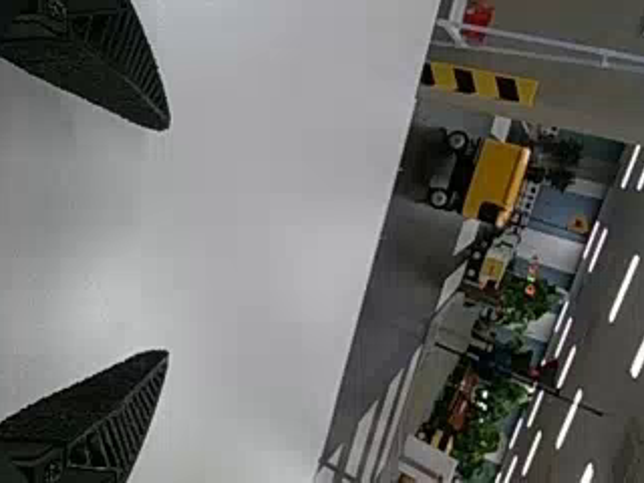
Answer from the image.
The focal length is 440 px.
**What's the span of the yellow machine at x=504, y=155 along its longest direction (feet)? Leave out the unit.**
2.3

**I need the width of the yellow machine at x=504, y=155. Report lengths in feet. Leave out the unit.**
1.5

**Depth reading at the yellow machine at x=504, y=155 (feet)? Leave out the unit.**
12.4

